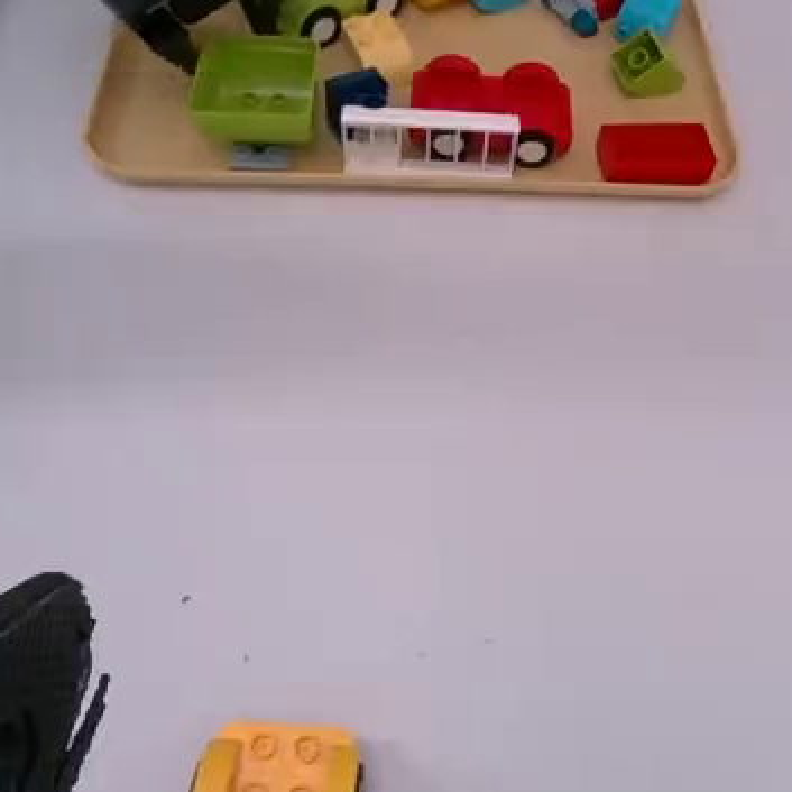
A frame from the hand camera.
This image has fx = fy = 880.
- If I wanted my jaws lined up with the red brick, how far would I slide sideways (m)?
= 0.083 right
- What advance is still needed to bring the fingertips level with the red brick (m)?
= 0.427
